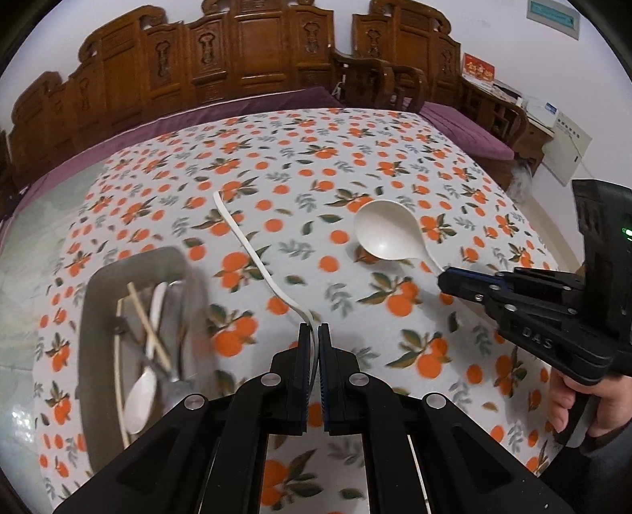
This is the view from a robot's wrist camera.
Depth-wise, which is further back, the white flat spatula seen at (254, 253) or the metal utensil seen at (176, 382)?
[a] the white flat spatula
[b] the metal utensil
[a] the white flat spatula
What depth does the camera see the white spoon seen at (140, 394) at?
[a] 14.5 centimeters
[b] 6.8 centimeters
[a] 14.5 centimeters
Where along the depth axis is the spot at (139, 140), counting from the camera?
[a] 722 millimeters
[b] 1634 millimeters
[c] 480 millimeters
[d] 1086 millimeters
[a] 722 millimeters
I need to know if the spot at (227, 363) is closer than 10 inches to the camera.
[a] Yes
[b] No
[a] Yes
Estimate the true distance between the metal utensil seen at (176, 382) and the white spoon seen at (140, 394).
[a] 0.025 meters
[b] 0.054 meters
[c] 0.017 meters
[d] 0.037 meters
[d] 0.037 meters
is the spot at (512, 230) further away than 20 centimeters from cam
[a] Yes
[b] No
[a] Yes
